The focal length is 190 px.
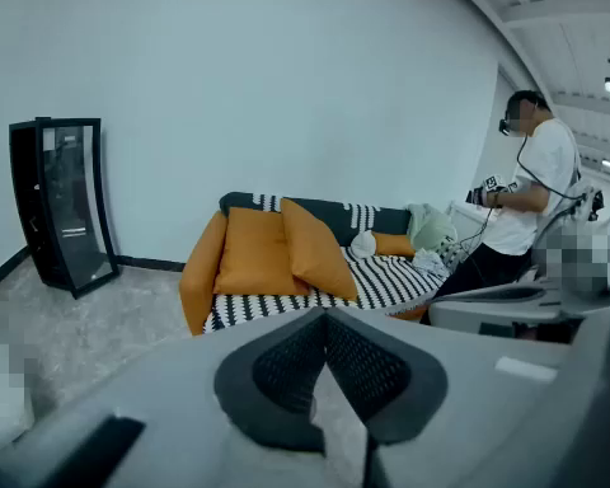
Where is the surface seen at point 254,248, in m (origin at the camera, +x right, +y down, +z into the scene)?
(-0.233, 0.023, 0.888)

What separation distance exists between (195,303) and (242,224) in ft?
1.53

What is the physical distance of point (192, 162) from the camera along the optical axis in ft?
3.21

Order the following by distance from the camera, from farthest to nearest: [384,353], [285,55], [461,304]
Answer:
1. [285,55]
2. [461,304]
3. [384,353]

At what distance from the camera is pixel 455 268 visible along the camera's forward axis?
3.758ft

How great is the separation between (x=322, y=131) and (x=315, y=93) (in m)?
0.23

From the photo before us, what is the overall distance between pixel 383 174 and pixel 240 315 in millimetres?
1253

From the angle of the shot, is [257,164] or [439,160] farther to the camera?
[439,160]

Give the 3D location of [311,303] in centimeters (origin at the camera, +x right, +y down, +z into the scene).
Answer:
(2.8, 26.3, 84.5)

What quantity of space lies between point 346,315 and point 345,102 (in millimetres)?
1258

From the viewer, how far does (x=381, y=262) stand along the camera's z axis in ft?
3.94

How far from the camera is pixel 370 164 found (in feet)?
3.94

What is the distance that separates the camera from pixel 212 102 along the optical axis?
32.72 inches

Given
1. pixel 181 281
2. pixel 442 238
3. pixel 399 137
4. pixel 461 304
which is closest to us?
pixel 461 304

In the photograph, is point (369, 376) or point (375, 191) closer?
point (369, 376)

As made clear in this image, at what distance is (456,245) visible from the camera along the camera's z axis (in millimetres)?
1196

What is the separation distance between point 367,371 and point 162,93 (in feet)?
4.46

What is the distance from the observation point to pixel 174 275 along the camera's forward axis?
1333 millimetres

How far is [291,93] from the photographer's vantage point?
0.88 meters

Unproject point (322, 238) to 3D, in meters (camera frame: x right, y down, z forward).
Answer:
(0.080, -0.026, 0.897)

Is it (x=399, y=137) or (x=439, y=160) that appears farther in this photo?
(x=439, y=160)

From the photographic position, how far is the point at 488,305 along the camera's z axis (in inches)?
3.65

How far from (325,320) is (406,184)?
61.20 inches
